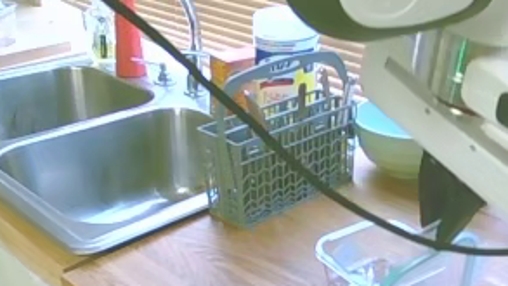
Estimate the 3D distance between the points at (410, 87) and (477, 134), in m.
0.07
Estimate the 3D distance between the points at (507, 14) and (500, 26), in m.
0.007
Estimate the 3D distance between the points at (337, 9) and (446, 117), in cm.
16.0
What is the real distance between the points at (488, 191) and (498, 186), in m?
0.01
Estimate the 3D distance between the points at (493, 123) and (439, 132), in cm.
6.9
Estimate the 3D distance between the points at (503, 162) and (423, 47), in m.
0.09
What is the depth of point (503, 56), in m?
0.38
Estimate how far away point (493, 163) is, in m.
0.44
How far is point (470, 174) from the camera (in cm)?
46.8
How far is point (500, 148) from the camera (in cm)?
43.6
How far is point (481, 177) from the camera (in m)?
0.46
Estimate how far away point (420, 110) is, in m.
0.48
